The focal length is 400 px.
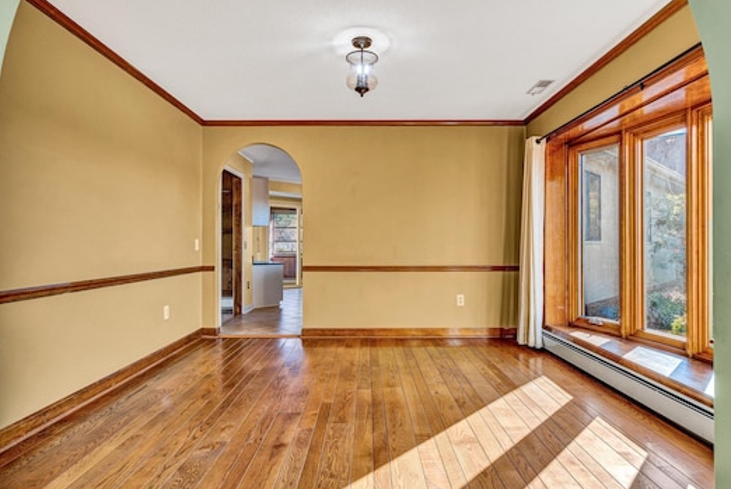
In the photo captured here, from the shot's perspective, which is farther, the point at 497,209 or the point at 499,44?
the point at 497,209

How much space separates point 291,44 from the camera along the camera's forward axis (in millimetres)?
2648

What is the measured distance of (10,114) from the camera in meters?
2.04

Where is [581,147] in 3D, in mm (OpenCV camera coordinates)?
(2007, -896, 3731)

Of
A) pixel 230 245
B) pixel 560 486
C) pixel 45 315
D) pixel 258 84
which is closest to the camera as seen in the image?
pixel 560 486

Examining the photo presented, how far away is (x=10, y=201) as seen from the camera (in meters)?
2.03

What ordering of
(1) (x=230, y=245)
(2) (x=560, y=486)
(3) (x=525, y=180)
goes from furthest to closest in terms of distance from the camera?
(1) (x=230, y=245)
(3) (x=525, y=180)
(2) (x=560, y=486)

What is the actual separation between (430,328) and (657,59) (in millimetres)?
3002

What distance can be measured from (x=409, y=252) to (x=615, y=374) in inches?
86.2

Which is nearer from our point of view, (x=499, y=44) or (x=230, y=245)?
(x=499, y=44)

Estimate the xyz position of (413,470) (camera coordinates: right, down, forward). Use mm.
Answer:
(219, 1027, 1830)

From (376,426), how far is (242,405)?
0.88 m

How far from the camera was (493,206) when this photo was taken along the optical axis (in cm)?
437

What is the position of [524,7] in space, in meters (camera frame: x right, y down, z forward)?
(0.88, -1.32, 2.24)

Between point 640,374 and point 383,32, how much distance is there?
8.81ft

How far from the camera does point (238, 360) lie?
138 inches

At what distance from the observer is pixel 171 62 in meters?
2.93

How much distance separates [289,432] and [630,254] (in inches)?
113

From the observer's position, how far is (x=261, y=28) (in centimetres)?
246

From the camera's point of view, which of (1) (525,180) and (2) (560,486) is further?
(1) (525,180)

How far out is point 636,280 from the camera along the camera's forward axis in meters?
3.16

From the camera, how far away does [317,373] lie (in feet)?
10.4

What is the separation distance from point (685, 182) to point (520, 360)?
184 cm
